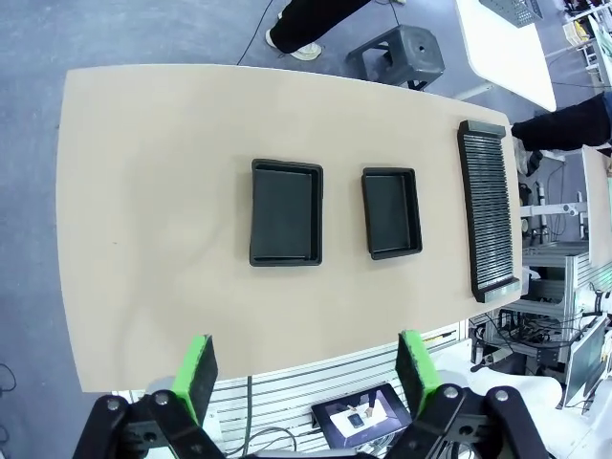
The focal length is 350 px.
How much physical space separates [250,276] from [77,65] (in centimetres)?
134.6

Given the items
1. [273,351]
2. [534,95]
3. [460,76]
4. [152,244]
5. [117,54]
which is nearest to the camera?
[152,244]

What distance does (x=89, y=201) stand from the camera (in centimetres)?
50.7

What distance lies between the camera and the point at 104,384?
0.510 m

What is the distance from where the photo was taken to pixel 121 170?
530mm

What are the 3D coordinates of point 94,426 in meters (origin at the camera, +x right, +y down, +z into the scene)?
(-0.060, 0.055, 0.073)

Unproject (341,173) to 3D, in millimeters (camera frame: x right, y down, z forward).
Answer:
(72, -123, 695)

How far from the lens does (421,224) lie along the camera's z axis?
2.551ft

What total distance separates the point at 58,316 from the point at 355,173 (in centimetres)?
131.8

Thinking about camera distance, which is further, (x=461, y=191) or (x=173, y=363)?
(x=461, y=191)

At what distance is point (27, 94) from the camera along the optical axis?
3.495 ft

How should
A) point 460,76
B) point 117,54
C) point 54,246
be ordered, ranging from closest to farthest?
point 54,246, point 117,54, point 460,76

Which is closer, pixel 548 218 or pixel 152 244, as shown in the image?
pixel 152 244

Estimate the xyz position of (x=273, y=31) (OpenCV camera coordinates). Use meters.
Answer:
(-0.160, -0.975, 1.456)

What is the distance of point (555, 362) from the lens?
1452 mm

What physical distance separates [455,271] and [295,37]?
1200mm

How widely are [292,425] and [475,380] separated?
0.514m

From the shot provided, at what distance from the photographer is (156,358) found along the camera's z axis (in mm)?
551

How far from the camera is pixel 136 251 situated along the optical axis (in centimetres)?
54.1

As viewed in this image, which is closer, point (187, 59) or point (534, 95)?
point (534, 95)

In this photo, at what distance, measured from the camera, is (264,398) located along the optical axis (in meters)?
0.773

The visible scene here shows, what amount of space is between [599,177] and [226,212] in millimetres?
1896

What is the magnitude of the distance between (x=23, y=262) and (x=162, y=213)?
1.086 metres
